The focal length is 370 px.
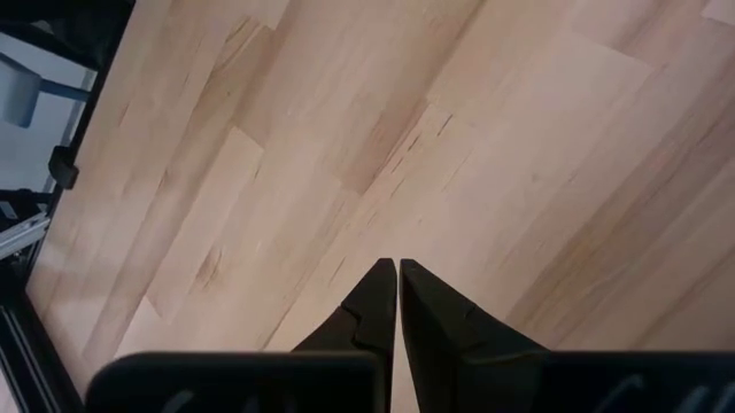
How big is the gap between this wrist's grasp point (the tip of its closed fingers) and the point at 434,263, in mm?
116

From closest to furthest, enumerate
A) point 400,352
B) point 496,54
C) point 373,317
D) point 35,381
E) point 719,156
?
1. point 373,317
2. point 719,156
3. point 496,54
4. point 400,352
5. point 35,381

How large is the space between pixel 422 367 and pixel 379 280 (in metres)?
0.02

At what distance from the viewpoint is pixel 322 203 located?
0.851 ft

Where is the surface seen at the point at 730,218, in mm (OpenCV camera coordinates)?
(157, 4, 159)

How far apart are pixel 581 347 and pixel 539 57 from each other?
0.15 meters

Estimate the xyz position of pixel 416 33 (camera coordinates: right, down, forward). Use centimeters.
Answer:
(3.2, -11.0, 23.0)

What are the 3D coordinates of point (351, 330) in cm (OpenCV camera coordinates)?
(-0.2, 2.1, 6.4)

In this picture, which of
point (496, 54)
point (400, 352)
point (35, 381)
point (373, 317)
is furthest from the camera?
point (35, 381)

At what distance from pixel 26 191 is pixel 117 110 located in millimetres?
372

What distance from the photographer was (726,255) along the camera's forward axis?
0.16 m

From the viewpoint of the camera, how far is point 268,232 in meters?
0.28

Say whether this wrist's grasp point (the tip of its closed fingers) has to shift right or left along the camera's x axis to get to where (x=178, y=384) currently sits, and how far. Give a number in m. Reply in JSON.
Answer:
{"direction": "left", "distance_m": 0.028}

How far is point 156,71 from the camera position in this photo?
35.5 centimetres

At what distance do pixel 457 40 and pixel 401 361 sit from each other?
0.20 m

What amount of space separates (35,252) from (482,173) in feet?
1.80

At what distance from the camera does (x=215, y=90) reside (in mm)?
315

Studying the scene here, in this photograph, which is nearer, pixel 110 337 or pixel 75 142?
pixel 110 337

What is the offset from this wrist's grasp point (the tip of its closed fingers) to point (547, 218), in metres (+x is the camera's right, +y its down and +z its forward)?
(0.084, -0.014, 0.084)

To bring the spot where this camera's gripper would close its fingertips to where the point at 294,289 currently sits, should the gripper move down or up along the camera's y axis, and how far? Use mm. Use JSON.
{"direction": "down", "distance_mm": 39}

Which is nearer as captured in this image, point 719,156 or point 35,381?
point 719,156

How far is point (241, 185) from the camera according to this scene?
0.30 metres

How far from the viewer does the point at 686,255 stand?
0.543 feet

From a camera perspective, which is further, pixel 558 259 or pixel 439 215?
pixel 439 215

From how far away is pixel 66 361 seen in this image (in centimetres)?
41.9

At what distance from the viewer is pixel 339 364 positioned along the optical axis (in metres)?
0.04

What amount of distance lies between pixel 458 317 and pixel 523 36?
0.612 ft
